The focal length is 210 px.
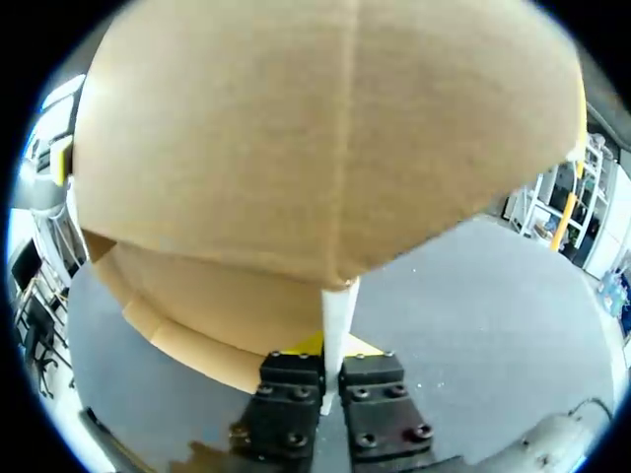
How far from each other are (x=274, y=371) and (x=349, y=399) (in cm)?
2.9

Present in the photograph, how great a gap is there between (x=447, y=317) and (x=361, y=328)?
0.321ft

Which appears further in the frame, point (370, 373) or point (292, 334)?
point (292, 334)

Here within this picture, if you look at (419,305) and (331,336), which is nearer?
(331,336)

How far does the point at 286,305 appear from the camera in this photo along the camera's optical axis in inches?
4.07

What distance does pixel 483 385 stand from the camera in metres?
0.121

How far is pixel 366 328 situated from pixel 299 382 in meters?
0.133

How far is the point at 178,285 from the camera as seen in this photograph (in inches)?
4.37

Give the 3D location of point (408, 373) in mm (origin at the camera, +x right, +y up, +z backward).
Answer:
(68, -104, -146)

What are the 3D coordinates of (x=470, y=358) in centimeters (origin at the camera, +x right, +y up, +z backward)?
(13.8, -10.3, -14.8)

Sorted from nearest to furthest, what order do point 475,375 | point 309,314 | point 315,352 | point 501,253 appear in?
point 315,352
point 309,314
point 475,375
point 501,253

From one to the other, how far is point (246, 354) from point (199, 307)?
55 millimetres

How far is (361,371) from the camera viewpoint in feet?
0.218

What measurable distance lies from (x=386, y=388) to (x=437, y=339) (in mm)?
144

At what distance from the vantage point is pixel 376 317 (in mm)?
199

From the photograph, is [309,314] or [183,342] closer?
[309,314]

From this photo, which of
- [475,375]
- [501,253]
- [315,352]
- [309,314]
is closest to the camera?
[315,352]

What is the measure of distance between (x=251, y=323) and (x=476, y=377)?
200mm

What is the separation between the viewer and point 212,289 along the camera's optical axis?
10.6 centimetres

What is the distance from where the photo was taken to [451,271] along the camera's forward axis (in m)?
0.254

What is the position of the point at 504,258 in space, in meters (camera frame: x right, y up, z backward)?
(0.319, -0.011, -0.279)

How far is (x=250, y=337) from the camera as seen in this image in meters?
0.130

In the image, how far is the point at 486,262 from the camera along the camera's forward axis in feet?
0.887
